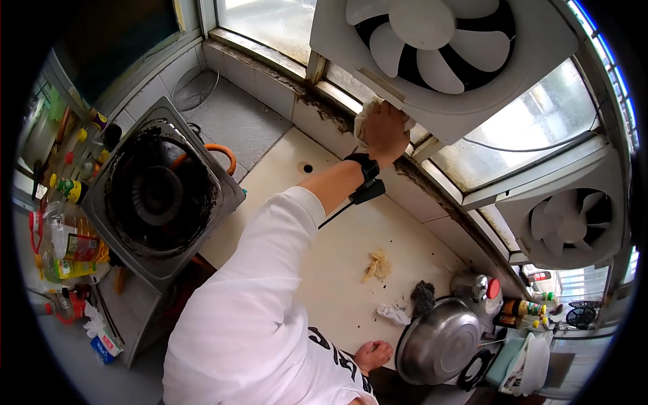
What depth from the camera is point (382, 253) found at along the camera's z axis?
53.5cm

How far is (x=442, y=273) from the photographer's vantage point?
0.586 m

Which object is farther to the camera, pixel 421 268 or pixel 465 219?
pixel 421 268

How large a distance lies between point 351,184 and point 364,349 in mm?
461

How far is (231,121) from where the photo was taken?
54.5 cm

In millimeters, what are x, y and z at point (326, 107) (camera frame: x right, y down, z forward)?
(-5, -217, 460)

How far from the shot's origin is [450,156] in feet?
1.371

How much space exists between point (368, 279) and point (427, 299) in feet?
0.651

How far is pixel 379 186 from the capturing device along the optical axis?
15.47 inches

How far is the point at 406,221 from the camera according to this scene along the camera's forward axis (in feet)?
1.939

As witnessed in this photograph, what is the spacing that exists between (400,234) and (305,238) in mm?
401

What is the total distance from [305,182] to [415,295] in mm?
484

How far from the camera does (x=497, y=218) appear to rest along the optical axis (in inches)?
17.64

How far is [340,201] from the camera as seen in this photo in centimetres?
34.2

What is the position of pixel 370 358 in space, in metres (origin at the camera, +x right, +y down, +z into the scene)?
(0.114, 0.433, 0.430)

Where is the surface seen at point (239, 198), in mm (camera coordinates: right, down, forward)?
(-184, -2, 397)

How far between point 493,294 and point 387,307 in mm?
399

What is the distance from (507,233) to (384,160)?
0.504 metres

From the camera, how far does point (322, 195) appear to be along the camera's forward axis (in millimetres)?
320
